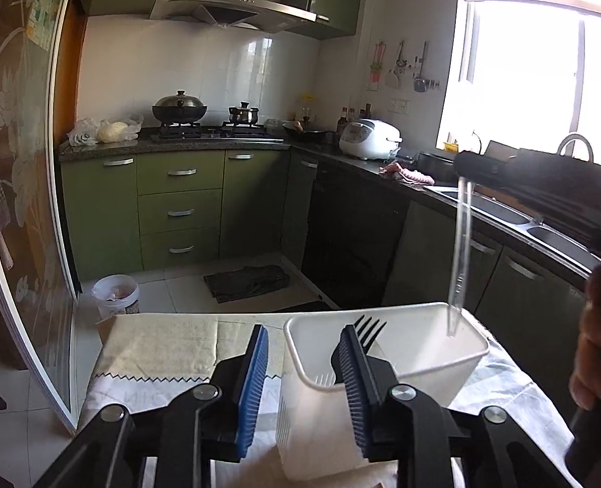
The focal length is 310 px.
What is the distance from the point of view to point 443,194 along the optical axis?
1069 millimetres

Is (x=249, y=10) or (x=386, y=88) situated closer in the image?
(x=249, y=10)

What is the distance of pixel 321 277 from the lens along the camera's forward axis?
1681 millimetres

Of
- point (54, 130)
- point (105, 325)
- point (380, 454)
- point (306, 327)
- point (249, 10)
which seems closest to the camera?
point (380, 454)

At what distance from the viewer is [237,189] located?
1.704 meters

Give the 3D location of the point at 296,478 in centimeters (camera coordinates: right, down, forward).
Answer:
(-0.4, 20.5, 21.3)

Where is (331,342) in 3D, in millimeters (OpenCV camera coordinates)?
(22, 71, 212)

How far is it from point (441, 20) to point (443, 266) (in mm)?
1469

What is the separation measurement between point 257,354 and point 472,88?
1.877 metres

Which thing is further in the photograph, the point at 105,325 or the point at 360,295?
the point at 360,295

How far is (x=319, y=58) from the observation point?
84.21 inches

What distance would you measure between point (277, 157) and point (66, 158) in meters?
1.161

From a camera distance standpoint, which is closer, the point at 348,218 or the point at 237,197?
the point at 348,218

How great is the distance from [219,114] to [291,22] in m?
0.793

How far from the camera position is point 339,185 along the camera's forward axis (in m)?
1.435

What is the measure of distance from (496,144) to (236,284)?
1614 millimetres

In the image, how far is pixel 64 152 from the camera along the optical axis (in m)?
1.130

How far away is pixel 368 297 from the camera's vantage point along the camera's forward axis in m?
1.370

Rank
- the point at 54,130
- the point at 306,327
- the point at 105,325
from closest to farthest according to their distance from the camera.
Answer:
the point at 306,327, the point at 105,325, the point at 54,130

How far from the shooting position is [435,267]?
104.2 centimetres

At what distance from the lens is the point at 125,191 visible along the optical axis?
1367 mm

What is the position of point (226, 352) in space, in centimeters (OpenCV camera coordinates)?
(-9.4, 13.6, 36.4)

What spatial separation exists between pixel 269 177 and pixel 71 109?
1.351 metres
